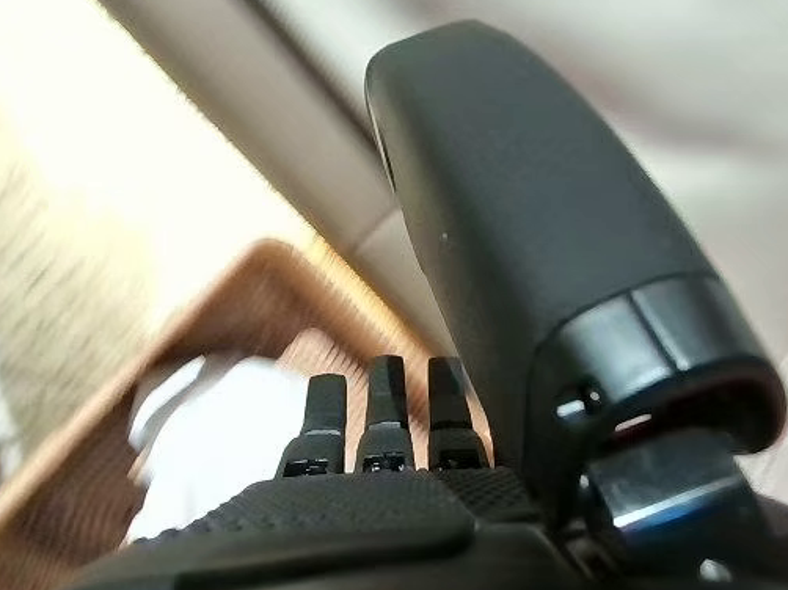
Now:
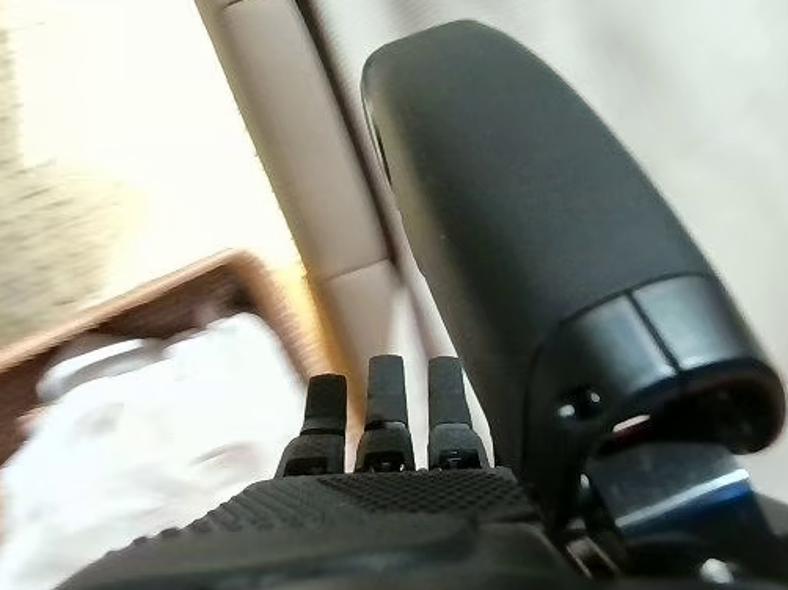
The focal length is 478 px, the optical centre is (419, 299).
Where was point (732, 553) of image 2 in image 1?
on the gripper
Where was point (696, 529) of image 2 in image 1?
on the gripper
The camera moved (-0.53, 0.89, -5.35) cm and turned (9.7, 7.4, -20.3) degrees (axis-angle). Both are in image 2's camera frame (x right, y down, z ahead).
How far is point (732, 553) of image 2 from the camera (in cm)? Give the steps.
In image 1: it moves with the camera, so can't triangulate
Estimated depth: about 5.1 cm
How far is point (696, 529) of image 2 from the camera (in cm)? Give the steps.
In image 1: it moves with the camera, so can't triangulate
Estimated depth: about 5.1 cm
